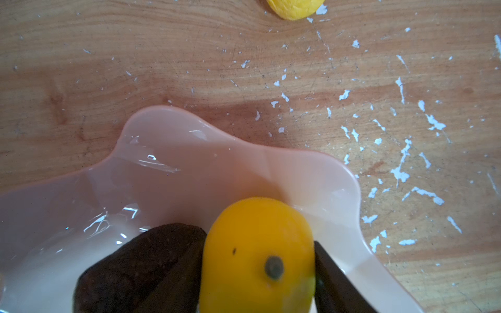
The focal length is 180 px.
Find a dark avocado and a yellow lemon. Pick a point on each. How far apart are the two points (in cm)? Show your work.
Dark avocado: pixel (136, 259), depth ≈ 8.7 cm
Yellow lemon: pixel (257, 252), depth ≈ 7.0 cm
Gap across the image ≈ 6.1 cm
Depth gap = 8.7 - 7.0 = 1.7 cm
Total distance = sqrt(gap across the image^2 + depth gap^2) = sqrt(6.1^2 + 1.7^2) = 6.3 cm
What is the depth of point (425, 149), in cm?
16.2
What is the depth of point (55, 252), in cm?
10.9
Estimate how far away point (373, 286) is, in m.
0.107
